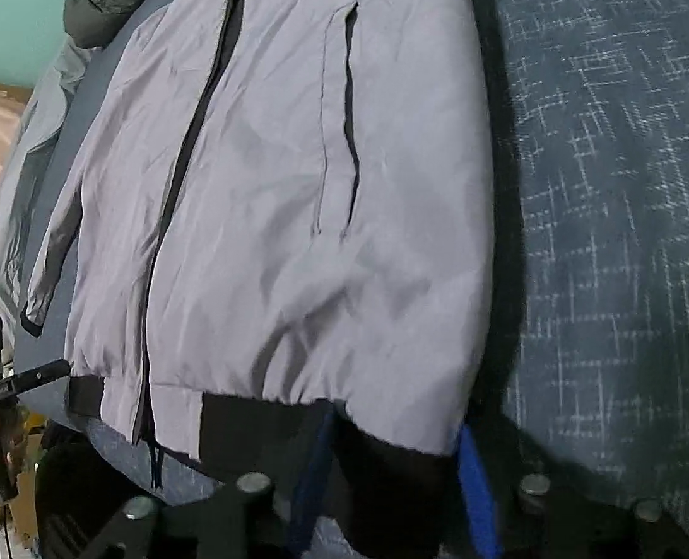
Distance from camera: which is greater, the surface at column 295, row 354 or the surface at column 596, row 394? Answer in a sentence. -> The more distant is the surface at column 295, row 354.
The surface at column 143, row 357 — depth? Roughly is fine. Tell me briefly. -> Looks like 22 cm.
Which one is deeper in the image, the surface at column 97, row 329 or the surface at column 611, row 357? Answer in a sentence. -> The surface at column 97, row 329 lies farther out.
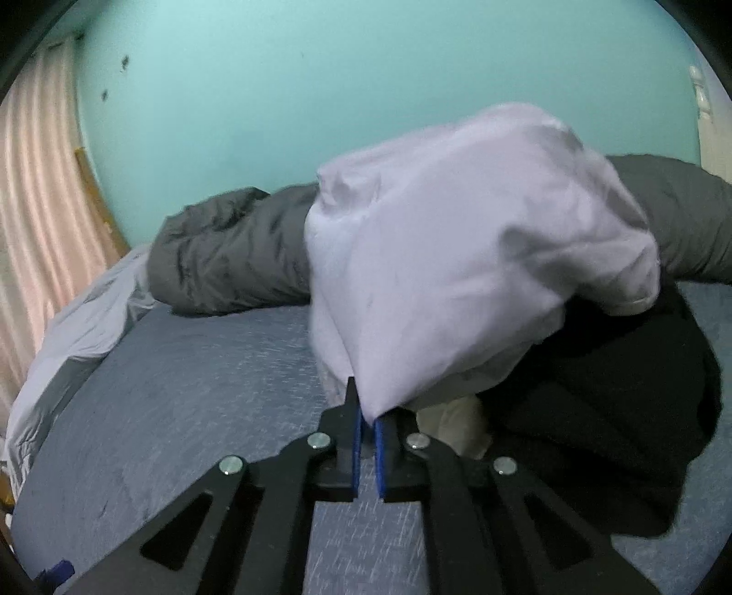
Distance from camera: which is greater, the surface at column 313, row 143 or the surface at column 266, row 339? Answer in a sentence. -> The more distant is the surface at column 313, row 143.
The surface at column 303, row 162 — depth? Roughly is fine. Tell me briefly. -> Looks like 72 cm.
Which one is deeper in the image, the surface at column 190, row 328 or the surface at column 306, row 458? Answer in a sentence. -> The surface at column 190, row 328 lies farther out.
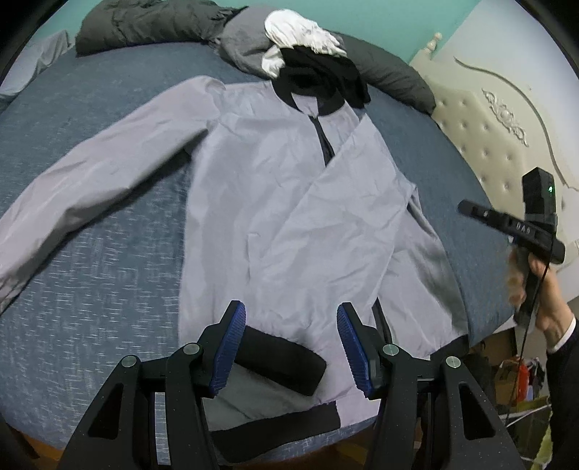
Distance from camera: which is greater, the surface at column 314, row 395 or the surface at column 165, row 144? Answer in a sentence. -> The more distant is the surface at column 165, row 144.
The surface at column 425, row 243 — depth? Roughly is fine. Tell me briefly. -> Looks like 38 cm.
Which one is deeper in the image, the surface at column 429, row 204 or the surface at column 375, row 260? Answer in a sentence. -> The surface at column 429, row 204 lies farther out.
